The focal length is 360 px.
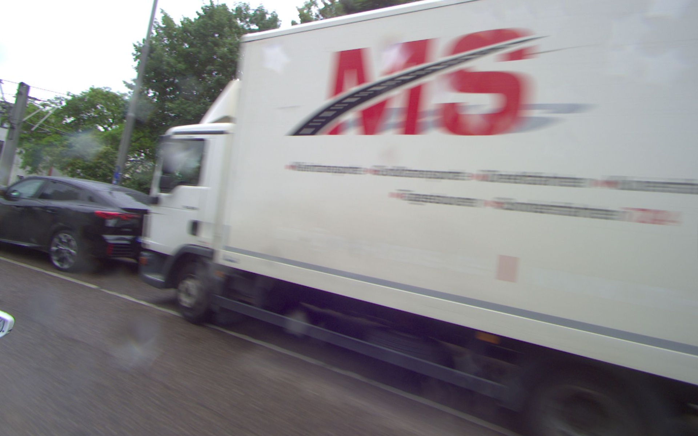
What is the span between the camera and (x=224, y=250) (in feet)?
12.9

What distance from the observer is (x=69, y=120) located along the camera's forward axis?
31.5m

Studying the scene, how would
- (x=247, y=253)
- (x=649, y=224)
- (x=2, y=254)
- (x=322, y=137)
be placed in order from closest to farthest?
1. (x=649, y=224)
2. (x=322, y=137)
3. (x=247, y=253)
4. (x=2, y=254)

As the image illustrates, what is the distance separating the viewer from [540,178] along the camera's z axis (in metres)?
2.53

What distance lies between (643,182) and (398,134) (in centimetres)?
171

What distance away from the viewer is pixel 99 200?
20.7 feet

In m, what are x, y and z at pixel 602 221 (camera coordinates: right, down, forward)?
(1.64, -0.04, 2.33)

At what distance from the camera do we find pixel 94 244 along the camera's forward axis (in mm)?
6028

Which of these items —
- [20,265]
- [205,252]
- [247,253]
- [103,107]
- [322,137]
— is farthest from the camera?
[103,107]

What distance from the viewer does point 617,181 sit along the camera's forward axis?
2.28 meters

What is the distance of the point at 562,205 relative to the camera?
8.02ft

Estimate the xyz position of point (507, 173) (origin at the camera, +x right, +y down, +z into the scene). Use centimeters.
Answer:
(116, -39, 264)

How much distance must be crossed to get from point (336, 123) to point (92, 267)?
615 centimetres

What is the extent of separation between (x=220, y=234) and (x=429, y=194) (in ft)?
8.84

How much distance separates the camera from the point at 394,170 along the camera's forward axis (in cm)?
304

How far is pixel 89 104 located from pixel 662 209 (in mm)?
38363

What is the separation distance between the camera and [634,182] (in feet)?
7.21

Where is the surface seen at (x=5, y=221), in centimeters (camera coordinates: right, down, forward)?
(-628, -11, 653)

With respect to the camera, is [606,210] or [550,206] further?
[550,206]

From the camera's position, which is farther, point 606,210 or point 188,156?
point 188,156

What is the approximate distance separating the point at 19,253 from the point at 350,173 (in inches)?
307

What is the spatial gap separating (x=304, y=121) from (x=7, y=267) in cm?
605

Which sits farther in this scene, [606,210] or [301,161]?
[301,161]
